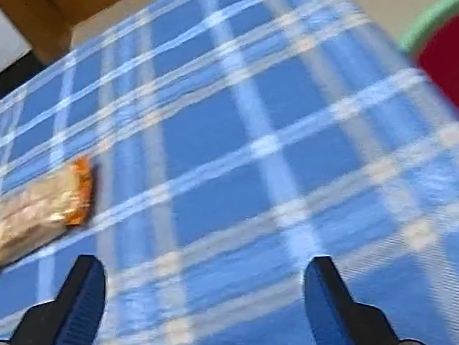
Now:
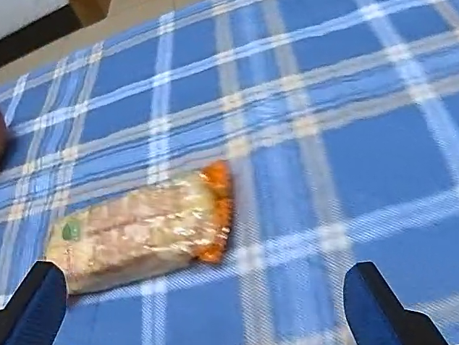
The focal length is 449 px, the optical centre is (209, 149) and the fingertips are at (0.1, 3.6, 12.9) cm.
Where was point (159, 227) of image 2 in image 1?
[43, 206]
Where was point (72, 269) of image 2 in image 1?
out of view
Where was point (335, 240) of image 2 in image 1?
[160, 197]
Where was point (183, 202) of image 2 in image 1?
[59, 186]
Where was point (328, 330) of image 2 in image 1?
[150, 260]
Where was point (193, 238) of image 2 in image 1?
[64, 209]
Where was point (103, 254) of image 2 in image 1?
[9, 230]
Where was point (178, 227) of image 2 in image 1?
[55, 203]
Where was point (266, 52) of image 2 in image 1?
[134, 68]
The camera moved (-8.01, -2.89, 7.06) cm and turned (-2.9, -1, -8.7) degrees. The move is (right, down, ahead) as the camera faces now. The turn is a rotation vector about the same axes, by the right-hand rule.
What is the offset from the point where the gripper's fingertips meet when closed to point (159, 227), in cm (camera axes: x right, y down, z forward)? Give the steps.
In image 1: (43, 206)
Lens distortion: too large to triangulate
Depth ≈ 19.8 cm
Right of the camera = (x - centre x) × depth / focal length = (159 - 209) × 19.8 / 449 = -2.2 cm
Down from the camera = (y - centre y) × depth / focal length = (227 - 149) × 19.8 / 449 = 3.4 cm
From the fingertips = (right, down, depth) - fingertips = (-2.2, 3.4, 19.8) - (0.1, 3.6, 12.9) = (-2.3, -0.2, 6.9) cm
Between the fingers? no
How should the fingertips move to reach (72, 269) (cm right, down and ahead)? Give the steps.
In image 1: out of view, so can't triangulate
Depth ≈ 20.0 cm
Right of the camera ≈ -6.5 cm
Down from the camera ≈ 5.7 cm
From the fingertips = (right, down, depth) - fingertips = (-6.5, 5.7, 20.0) - (0.1, 3.6, 12.9) = (-6.6, 2.1, 7.1) cm
Between the fingers? no
